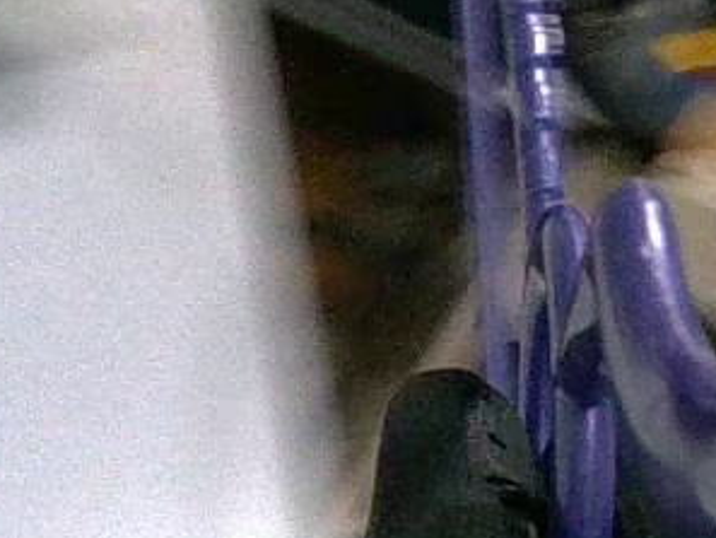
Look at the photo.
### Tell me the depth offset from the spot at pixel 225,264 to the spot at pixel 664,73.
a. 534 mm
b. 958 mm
a.

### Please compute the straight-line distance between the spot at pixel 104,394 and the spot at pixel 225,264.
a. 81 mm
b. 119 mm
b.

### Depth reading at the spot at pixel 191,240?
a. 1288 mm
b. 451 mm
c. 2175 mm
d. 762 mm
b.

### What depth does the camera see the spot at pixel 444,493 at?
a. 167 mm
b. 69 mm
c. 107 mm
b.

